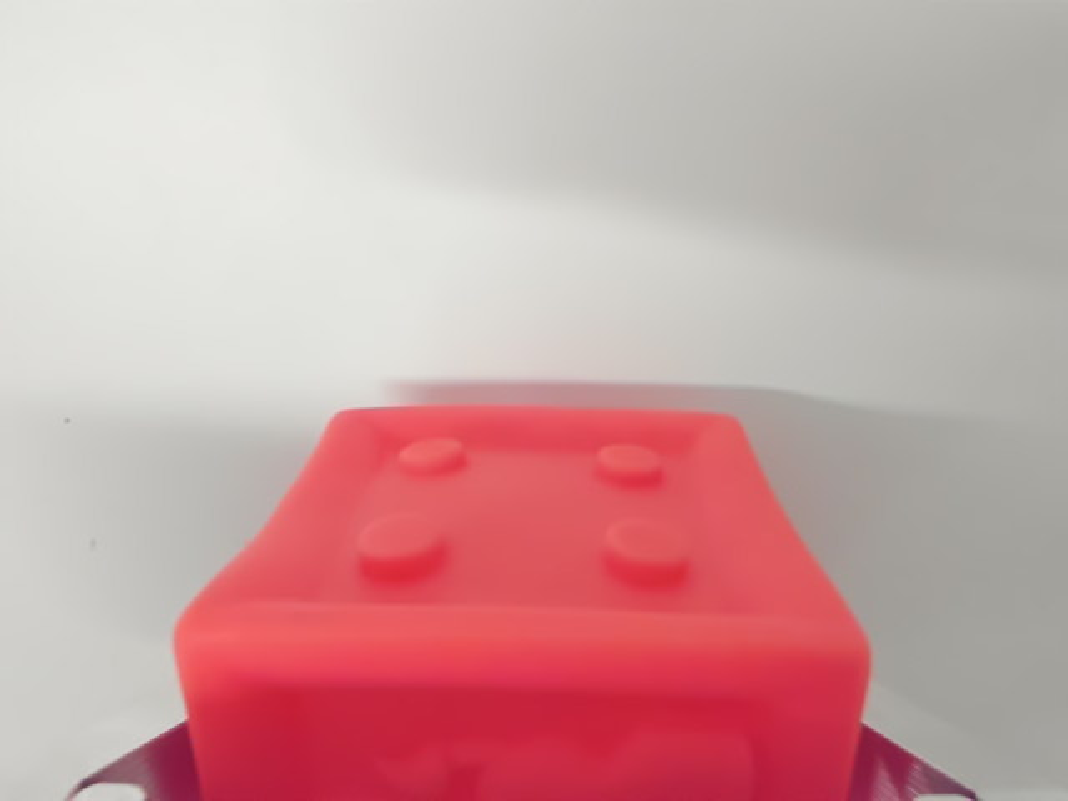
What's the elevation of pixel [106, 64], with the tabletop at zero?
Around 0mm
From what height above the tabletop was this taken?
Around 120mm
